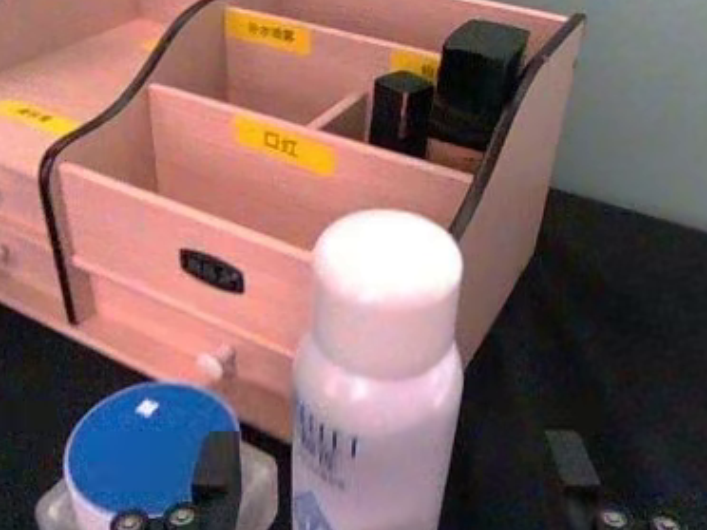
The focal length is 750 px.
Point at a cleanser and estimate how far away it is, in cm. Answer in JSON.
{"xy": [371, 411], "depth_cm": 17.4}
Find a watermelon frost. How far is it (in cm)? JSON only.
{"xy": [143, 472], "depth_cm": 22.6}
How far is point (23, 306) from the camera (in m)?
0.360
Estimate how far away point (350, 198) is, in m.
0.310
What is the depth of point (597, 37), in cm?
43.9
